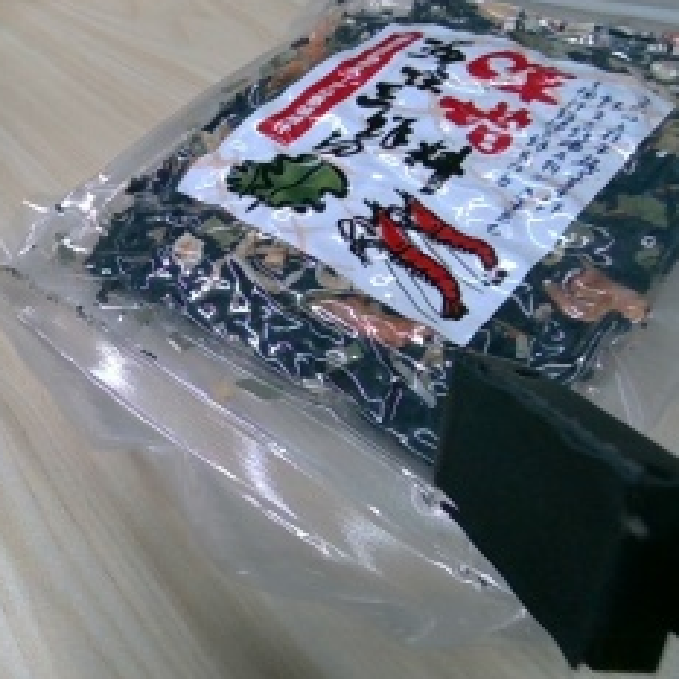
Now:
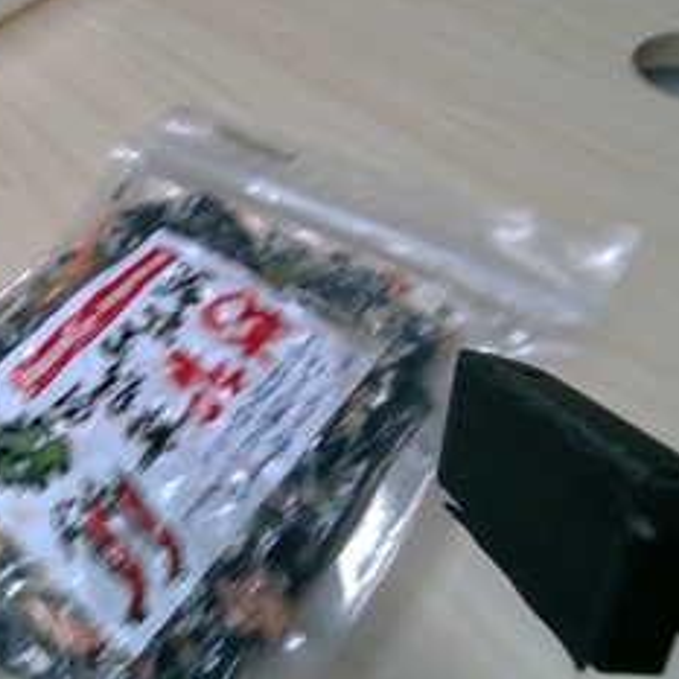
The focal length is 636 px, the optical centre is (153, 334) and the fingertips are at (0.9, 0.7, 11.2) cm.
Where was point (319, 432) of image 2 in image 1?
[630, 156]
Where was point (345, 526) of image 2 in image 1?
out of view
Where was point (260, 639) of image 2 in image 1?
[617, 322]
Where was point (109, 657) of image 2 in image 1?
[429, 348]
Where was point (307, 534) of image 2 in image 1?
[641, 239]
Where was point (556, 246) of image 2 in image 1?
out of view
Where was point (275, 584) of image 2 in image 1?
[616, 280]
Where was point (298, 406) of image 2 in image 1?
[600, 135]
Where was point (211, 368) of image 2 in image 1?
[489, 109]
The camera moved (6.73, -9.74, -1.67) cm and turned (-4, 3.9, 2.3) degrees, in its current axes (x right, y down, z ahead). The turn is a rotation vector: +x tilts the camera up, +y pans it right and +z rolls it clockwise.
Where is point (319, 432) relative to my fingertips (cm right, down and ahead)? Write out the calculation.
Match in image 1: (630, 156)
Lens distortion: small
Corrected for the turn = (630, 156) rotated by (4, -3.9, -2.3) degrees = (567, 99)
Disparity in y = 99 - 432 = -333 px
Pixels from centre = 99 - 334 = -235 px
Depth = (focal length * move down - pixels from centre * move ahead) / disparity = (636 * (-9.74) - (-235) * (-1.67)) / (-333) = (-6194.64 - 392.45) / (-333) = -6587.09 / (-333) = 19.8 cm
Right of the camera = (x - centre x) * depth / focal length = (319 - 153) * 19.8 / 636 = 5.2 cm
Down from the camera = (y - centre y) * depth / focal length = (432 - 334) * 19.8 / 636 = 3.1 cm
Offset = (right, down, depth) - fingertips = (5.2, 3.1, 19.8) - (0.9, 0.7, 11.2) = (4.3, 2.4, 8.6) cm
Would the fingertips close on that exact spot? no
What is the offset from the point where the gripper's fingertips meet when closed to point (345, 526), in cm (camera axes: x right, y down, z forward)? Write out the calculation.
Match in image 1: out of view, so can't triangulate
Depth ≈ 18.5 cm
Right of the camera = (x - centre x) * depth / focal length = (345 - 153) * 18.5 / 636 = 5.6 cm
Down from the camera = (y - centre y) * depth / focal length = (526 - 334) * 18.5 / 636 = 5.6 cm
Offset = (right, down, depth) - fingertips = (5.6, 5.6, 18.5) - (0.9, 0.7, 11.2) = (4.7, 4.9, 7.3) cm
Would the fingertips close on that exact spot? no
